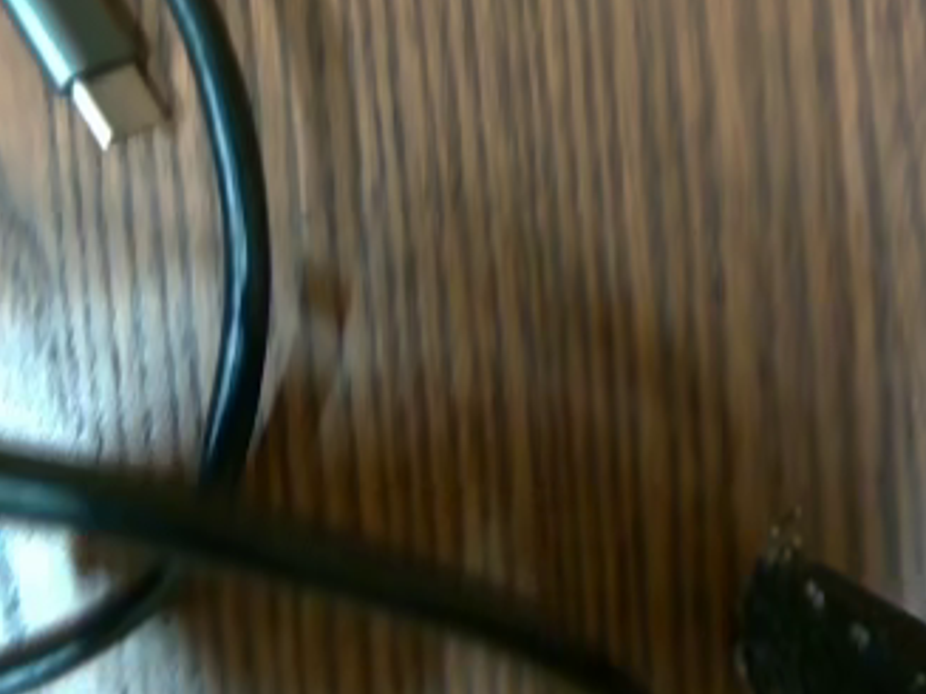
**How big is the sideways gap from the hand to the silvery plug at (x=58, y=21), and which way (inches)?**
1.3 inches left

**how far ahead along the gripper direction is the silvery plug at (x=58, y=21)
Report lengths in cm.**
3.1 centimetres

